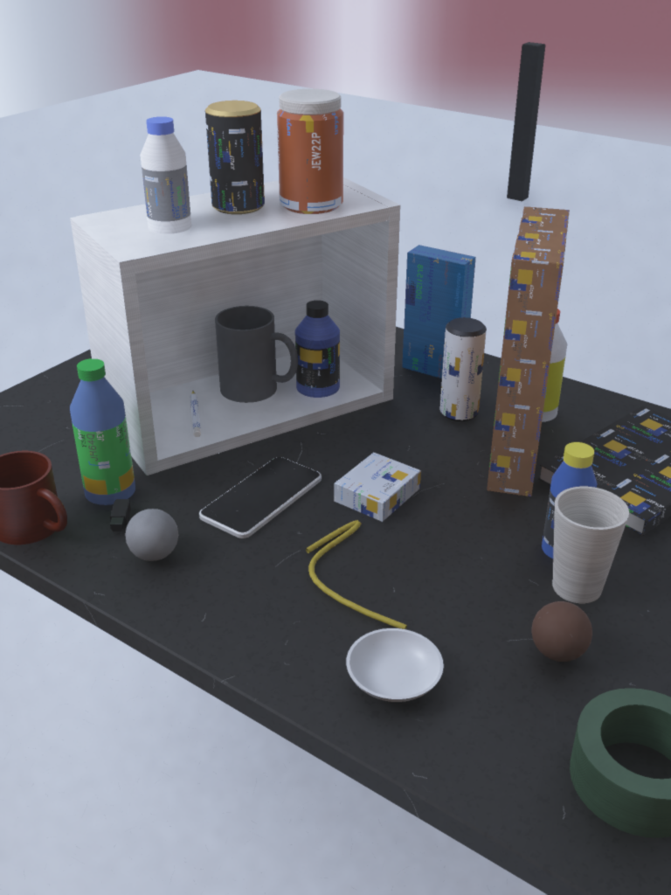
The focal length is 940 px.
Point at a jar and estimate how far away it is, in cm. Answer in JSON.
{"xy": [310, 150], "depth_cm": 111.3}
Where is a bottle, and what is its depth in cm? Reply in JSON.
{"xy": [165, 178], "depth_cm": 106.7}
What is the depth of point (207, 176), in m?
4.602
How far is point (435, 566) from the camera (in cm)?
103.1
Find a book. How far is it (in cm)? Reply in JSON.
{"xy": [632, 466], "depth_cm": 115.9}
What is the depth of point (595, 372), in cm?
290.9
